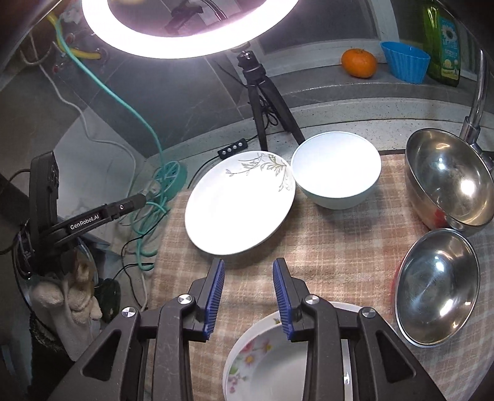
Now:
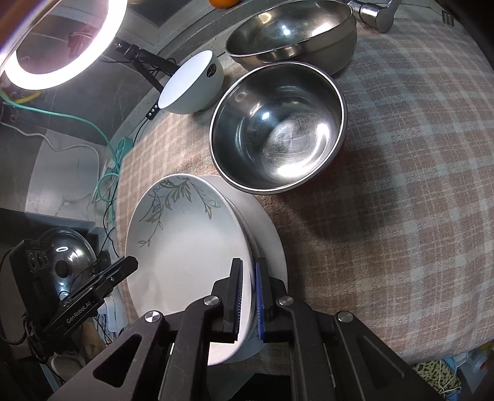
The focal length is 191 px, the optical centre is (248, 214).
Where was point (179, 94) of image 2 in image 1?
[344, 190]
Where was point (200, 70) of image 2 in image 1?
[369, 171]
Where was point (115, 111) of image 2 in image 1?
[178, 126]
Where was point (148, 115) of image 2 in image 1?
[221, 152]
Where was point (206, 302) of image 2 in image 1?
on the gripper
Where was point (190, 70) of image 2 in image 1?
[343, 154]
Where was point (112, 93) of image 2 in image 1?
[187, 104]
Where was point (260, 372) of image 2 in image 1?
out of view
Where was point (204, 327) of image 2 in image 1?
on the gripper
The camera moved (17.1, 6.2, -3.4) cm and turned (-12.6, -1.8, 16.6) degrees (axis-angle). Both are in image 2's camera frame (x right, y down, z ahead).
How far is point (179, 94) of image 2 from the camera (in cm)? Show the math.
In image 1: (344, 190)
Lens distortion: too large to triangulate
Depth by eye ≈ 19.2 cm
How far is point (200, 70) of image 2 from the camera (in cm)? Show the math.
In image 1: (369, 171)
Lens distortion: too large to triangulate
Depth by eye ≈ 18.3 cm
